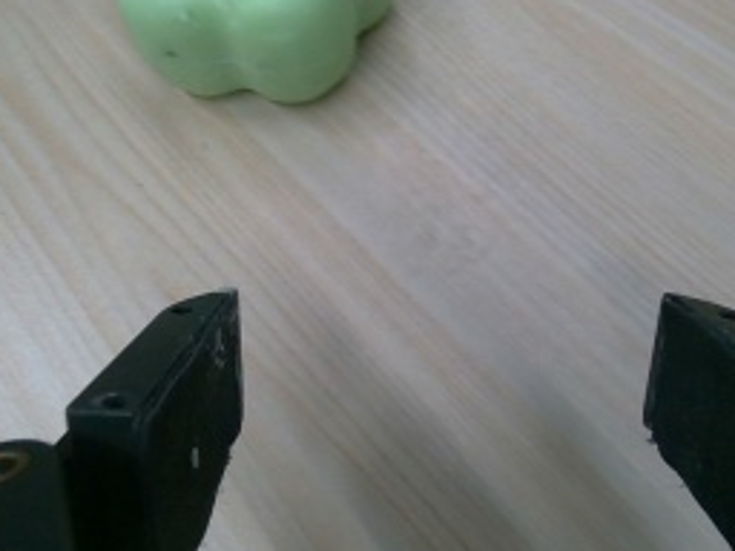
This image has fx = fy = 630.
Prompt: Report the depth value at point (133, 133). Answer in centimetres.
Response: Looking through the camera, point (133, 133) is about 15.9 cm away.

Prompt: Is the distance from the camera to point (127, 469) greater than the distance to point (73, 253)? (Y/N)
Response: N

Prompt: Can you tell how far the desk at (578, 156) is from the camera, in centimetres?
Response: The desk at (578, 156) is at a depth of 14.5 cm.

Prompt: How far from the camera would you say point (78, 150) is, in centimetres?
Response: Looking through the camera, point (78, 150) is about 15.9 cm away.

Prompt: How far does point (389, 454) lie from the point of view of this shot, in centimetres?
Response: Point (389, 454) lies at roughly 12.8 cm from the camera.

Prompt: Farther one, point (443, 308) or point (211, 314)?
Response: Comparing point (443, 308) with point (211, 314), the object at greater depth is point (443, 308).

